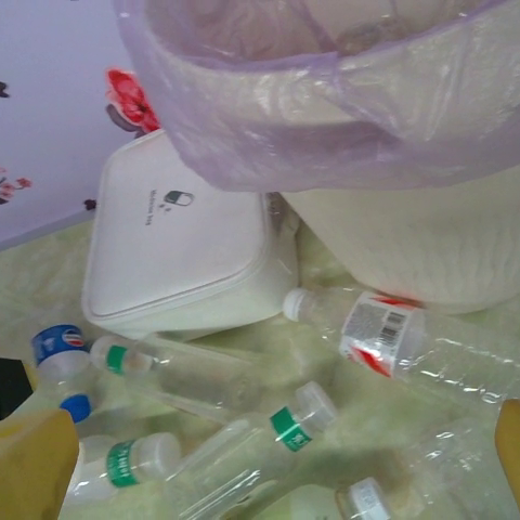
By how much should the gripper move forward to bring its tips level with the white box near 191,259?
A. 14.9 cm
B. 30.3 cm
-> B
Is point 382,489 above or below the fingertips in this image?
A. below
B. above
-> A
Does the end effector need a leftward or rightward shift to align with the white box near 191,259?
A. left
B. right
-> A
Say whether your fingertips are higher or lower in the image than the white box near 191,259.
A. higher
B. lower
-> B
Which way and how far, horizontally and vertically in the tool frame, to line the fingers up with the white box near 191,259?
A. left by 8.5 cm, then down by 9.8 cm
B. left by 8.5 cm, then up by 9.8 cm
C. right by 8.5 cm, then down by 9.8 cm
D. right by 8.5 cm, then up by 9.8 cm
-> A
